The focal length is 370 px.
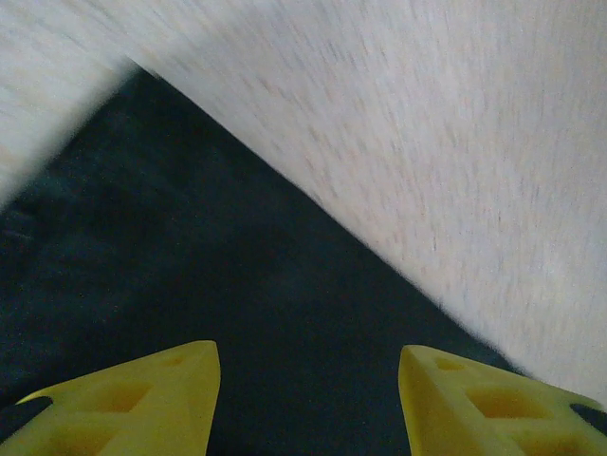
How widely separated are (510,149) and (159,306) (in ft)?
0.872

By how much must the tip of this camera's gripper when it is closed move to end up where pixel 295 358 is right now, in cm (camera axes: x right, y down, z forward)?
(-0.5, 3.2, 9.3)

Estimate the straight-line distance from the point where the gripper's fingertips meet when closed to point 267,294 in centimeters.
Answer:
8.3

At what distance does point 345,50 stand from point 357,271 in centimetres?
11.5

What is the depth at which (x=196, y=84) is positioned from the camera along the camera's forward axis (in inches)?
5.86

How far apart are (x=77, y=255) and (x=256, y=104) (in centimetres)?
9.4

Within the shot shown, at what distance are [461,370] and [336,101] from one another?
5.78 inches

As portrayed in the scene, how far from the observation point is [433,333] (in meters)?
0.245

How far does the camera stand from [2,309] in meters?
0.120

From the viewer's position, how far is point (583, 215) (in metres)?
0.356

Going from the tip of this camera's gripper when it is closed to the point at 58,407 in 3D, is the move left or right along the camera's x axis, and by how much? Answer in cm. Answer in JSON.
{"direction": "left", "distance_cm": 4.2}

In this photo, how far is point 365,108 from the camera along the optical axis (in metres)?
0.197

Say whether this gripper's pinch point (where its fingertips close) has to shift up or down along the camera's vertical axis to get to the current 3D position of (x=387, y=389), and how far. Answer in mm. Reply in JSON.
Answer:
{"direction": "down", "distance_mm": 65}

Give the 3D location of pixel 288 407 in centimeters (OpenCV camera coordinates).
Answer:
(-0.7, 9.1, 18.6)

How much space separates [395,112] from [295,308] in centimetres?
12.2

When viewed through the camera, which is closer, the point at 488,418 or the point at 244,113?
the point at 488,418

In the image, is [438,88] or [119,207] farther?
[438,88]

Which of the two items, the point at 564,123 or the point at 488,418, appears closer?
the point at 488,418

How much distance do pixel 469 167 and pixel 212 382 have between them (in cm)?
22.5

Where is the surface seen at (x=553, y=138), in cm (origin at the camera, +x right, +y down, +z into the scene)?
(21.3, -7.6, 31.1)

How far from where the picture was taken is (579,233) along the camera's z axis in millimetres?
355

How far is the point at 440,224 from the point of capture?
0.239 metres

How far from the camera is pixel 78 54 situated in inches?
4.97

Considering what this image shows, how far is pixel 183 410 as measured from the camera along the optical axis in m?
0.070

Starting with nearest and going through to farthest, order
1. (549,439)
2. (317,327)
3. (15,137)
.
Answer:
(549,439), (15,137), (317,327)

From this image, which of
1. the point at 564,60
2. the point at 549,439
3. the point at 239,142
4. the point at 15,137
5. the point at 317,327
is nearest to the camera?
the point at 549,439

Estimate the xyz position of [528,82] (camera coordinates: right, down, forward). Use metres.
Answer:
(0.175, -0.113, 0.284)
